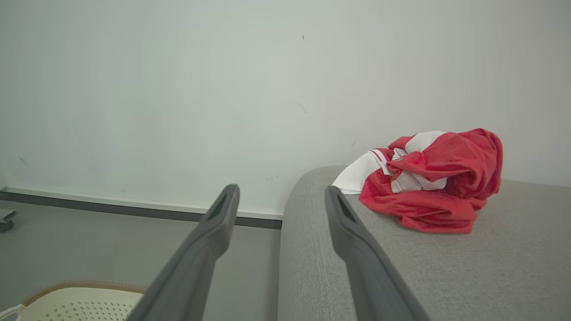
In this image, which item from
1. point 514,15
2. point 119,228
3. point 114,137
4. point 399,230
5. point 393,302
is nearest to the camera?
point 393,302

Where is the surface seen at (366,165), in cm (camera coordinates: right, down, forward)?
(15.5, -2.4, 40.6)

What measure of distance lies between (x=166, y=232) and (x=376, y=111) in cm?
75.7

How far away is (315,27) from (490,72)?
1.501ft

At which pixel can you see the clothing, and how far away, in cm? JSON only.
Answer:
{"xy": [430, 178], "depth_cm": 28.1}

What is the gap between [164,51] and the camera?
0.524m

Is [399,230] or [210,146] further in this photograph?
[210,146]

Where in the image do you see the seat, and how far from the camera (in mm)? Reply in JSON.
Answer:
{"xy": [445, 276], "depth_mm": 239}

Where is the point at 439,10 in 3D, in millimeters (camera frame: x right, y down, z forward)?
(352, -378, 466)

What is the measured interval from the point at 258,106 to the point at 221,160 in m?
0.203

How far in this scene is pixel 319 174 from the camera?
1.573ft

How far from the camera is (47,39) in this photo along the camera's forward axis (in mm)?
508

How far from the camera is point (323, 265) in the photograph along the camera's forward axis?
0.283 metres

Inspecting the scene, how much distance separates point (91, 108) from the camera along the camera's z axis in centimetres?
59.3

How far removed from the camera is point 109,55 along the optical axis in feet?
1.731

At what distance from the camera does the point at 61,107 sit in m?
0.593

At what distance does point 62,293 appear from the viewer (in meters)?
0.387

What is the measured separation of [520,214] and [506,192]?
8.5 centimetres

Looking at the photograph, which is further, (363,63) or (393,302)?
(363,63)
